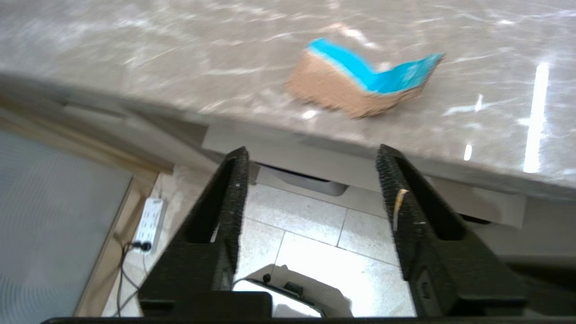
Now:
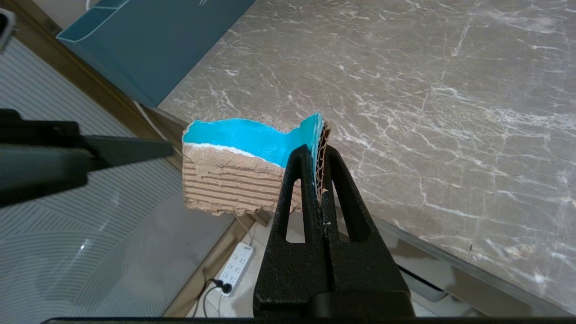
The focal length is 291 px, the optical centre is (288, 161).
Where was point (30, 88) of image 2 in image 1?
out of view
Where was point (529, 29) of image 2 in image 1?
out of view
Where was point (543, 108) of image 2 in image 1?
out of view
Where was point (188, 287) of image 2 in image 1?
[102, 259]
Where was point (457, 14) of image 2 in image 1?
out of view
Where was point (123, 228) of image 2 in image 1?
out of view
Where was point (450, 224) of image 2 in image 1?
[230, 86]
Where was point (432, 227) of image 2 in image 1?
[213, 95]
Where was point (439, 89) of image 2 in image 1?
out of view
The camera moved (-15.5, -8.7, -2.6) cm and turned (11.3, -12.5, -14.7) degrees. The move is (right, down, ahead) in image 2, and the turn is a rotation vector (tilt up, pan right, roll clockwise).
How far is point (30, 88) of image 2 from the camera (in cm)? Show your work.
In image 1: out of view, so can't triangulate
Estimated depth ≈ 63.4 cm
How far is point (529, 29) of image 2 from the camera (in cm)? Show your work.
In image 1: out of view, so can't triangulate
Estimated depth ≈ 41.0 cm
